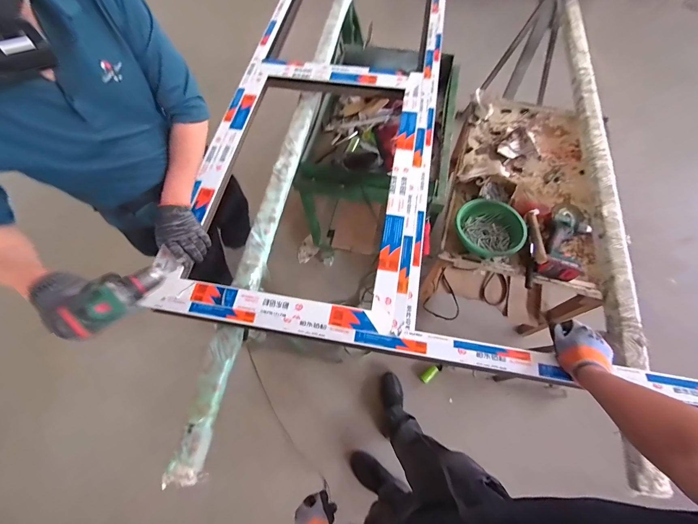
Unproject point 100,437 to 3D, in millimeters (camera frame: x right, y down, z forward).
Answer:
(-1341, 943, 1683)

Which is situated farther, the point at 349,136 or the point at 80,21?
the point at 349,136

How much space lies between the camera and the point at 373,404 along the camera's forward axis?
1437 millimetres

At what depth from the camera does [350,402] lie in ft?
4.791

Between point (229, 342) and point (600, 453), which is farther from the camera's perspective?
point (600, 453)

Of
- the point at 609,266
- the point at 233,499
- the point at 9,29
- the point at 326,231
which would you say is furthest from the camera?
the point at 233,499

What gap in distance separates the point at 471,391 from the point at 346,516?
0.737 meters

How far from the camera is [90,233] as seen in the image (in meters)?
0.885

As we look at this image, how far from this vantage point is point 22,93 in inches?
19.09

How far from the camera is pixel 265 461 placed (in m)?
1.470

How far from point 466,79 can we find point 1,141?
2.079 metres

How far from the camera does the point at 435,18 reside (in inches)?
46.21

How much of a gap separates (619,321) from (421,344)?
0.496 metres

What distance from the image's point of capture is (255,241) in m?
0.851

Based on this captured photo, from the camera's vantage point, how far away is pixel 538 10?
1551 millimetres

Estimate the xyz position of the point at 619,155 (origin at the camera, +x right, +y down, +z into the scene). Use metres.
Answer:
(1.772, -0.697, 2.044)

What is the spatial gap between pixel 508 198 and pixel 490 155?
0.767 ft

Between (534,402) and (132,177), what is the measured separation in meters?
1.476

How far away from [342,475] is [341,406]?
0.925 ft

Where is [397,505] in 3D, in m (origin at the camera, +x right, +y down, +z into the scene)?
(0.095, 0.480, 0.617)

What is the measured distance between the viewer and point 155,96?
0.644 m

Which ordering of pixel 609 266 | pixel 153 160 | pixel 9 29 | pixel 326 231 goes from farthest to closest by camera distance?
pixel 326 231, pixel 609 266, pixel 153 160, pixel 9 29

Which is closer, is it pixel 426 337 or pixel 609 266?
pixel 426 337
